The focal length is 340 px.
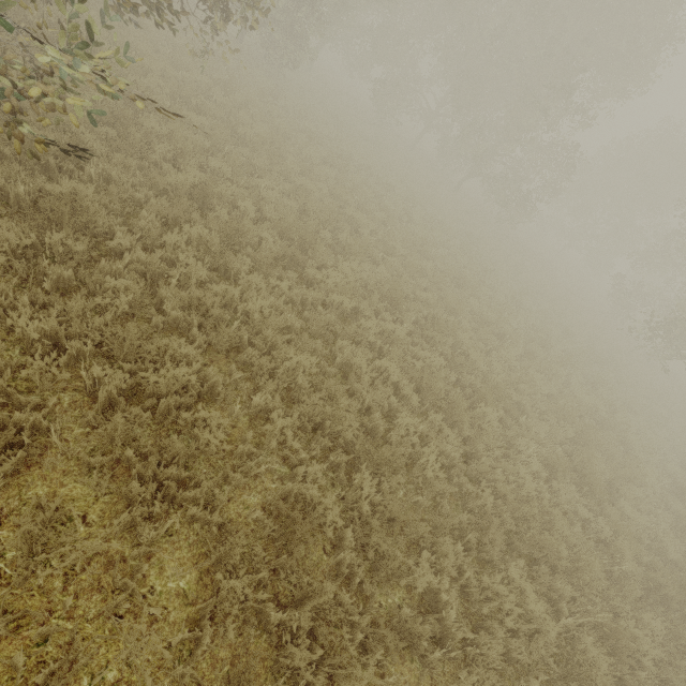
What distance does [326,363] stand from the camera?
6.06 m

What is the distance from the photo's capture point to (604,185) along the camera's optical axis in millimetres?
29859

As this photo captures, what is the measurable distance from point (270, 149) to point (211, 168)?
12.6ft

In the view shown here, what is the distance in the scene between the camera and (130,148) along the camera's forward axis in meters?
6.80

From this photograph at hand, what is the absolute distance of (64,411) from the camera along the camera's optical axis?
11.9 ft

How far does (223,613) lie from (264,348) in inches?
130

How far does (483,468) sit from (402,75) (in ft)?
106

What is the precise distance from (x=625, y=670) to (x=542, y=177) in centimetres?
2382

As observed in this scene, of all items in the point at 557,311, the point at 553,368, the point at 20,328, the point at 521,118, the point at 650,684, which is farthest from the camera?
the point at 521,118

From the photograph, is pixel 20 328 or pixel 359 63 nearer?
pixel 20 328

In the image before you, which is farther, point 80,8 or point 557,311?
point 557,311

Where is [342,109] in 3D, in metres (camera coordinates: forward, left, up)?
(23.44, 0.04, 15.93)

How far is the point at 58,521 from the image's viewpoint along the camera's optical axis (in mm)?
3049

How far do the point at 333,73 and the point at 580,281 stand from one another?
31.1 meters

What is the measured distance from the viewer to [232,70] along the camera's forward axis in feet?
49.3

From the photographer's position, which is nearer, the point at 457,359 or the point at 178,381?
the point at 178,381

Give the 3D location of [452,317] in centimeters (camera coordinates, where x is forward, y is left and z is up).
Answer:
(925, -296, 68)

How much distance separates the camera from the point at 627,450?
429 inches

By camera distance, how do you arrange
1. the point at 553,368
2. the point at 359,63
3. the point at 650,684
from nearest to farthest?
the point at 650,684, the point at 553,368, the point at 359,63

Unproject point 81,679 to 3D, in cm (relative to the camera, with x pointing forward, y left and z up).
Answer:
(256, 195, -251)

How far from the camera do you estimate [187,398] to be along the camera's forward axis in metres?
4.24

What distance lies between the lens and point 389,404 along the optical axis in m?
6.23

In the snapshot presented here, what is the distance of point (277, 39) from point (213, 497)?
21.0 metres
